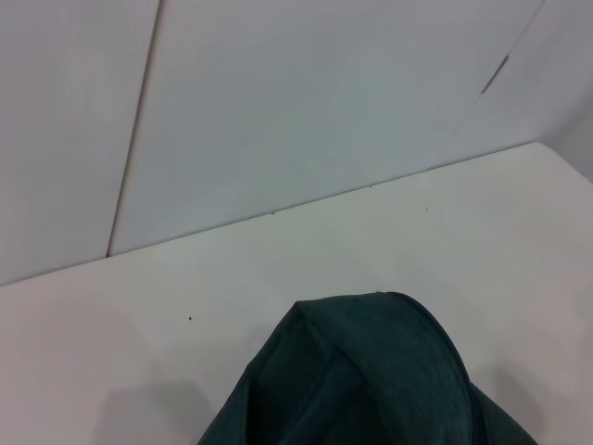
(1) Check whether point (109,424) lies at a greater depth than the pale back wall at (307,102).
Solution: No
(2) What is the true 3D distance from the pale back wall at (307,102) to point (64,235) in mm? Answer in a sentence.
Solution: The straight-line distance between the pale back wall at (307,102) and point (64,235) is 187 mm.
(3) Check whether the distance from the camera to point (37,230) exceeds 200 mm.
Solution: Yes
(4) whether point (24,93) is farther from the viewer than point (356,285)
Solution: No
(5) Can you tell how far point (99,339) is from the camera in mm? Answer in a sentence.
Solution: Point (99,339) appears at a camera distance of 358 mm.
